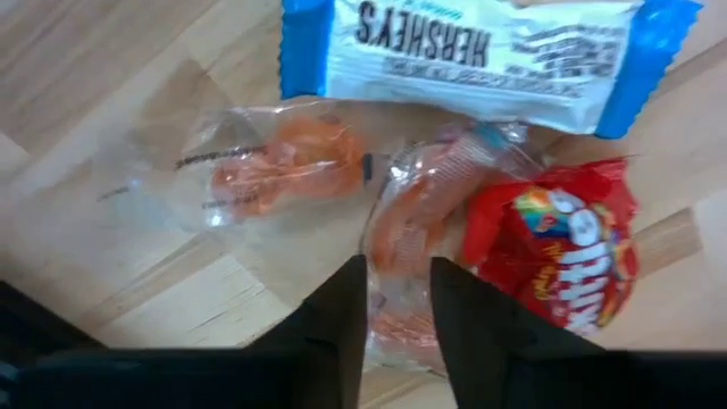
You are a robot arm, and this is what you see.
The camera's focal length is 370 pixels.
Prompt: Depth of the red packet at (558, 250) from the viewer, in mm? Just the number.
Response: 93

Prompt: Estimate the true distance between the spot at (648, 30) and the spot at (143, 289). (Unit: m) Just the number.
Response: 0.16

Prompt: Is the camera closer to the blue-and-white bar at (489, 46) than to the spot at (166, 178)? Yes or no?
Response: Yes

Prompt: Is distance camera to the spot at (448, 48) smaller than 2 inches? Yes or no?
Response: No

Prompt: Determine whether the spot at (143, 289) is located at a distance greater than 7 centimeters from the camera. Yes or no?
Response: Yes

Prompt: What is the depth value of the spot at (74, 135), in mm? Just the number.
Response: 100

